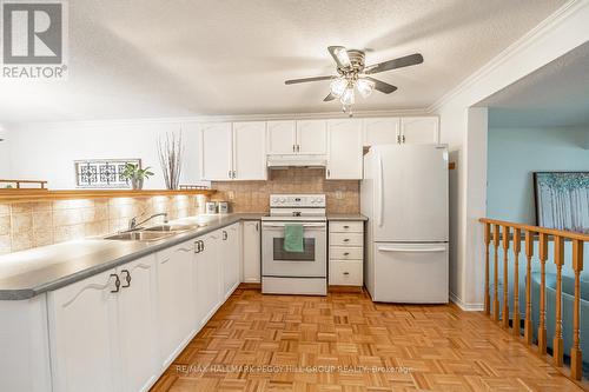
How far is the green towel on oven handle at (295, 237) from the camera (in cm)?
322.5
